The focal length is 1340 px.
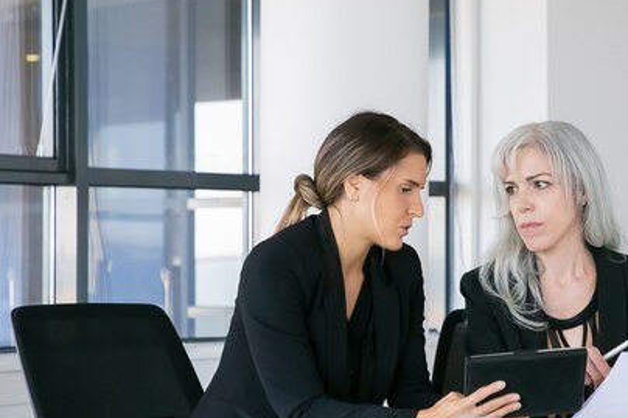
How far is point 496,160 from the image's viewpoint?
126 inches

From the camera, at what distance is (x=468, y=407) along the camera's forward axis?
2514mm

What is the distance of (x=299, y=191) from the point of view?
2.96m

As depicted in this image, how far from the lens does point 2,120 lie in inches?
184

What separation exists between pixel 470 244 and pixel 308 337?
2.98m

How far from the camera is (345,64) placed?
168 inches

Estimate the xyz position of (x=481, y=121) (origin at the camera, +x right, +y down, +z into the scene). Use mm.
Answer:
(705, -367, 5658)

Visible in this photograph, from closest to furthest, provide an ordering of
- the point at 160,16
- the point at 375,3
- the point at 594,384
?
the point at 594,384 < the point at 375,3 < the point at 160,16

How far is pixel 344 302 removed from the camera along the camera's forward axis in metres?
2.82

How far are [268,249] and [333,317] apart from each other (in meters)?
0.20

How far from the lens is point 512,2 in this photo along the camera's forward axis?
5.49 m

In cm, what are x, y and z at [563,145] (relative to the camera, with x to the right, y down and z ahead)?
(59, -15, 317)

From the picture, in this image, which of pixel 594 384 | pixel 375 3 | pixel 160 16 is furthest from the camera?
pixel 160 16

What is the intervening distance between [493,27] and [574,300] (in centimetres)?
269

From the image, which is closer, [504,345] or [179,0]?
[504,345]

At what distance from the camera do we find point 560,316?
10.0 ft

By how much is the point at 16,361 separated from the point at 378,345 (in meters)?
1.80

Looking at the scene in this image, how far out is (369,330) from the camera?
9.55 ft

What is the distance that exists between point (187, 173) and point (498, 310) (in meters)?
2.39

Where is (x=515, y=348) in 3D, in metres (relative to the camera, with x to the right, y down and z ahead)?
(0.45, 0.31, 3.00)

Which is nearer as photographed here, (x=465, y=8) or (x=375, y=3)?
(x=375, y=3)

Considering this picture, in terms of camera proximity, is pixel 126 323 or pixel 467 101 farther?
pixel 467 101

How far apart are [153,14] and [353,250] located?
99.7 inches
